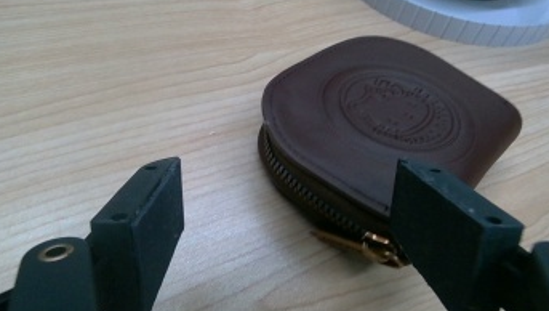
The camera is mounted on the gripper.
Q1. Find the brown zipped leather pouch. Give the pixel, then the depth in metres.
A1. 388,121, 0.140 metres

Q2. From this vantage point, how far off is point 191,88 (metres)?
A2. 0.181 metres.

